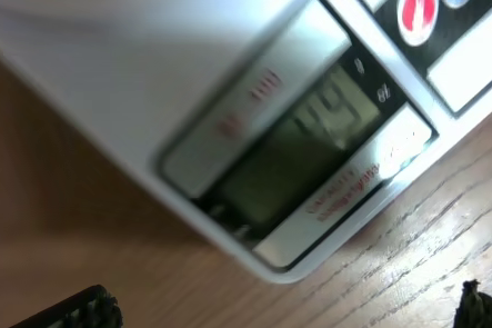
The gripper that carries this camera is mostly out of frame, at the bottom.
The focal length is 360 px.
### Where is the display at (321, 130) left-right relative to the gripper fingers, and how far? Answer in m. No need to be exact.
Right by 0.01m.

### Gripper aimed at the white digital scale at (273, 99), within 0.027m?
No.

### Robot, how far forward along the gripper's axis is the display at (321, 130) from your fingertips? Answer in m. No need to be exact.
0.03m.

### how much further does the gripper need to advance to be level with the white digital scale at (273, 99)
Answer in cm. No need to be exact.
3cm.

